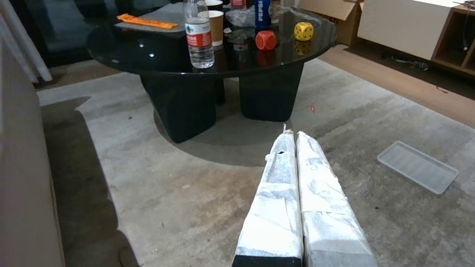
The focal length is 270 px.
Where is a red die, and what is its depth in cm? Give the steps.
Pixel: (265, 39)
Edges: (255, 40), (276, 40)
Apparent span = 276 − 255 = 21 px
Real span ≈ 6.8 cm
Distance = focal length × real span ÷ apparent span = 270 × 6.8 ÷ 21 = 87.4 cm
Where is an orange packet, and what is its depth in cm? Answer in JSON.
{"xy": [129, 19], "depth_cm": 111.1}
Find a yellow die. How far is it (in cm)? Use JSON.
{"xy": [304, 27], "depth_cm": 93.5}
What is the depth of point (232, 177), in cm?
105.1
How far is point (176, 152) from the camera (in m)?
1.166
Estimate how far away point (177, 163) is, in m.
1.110
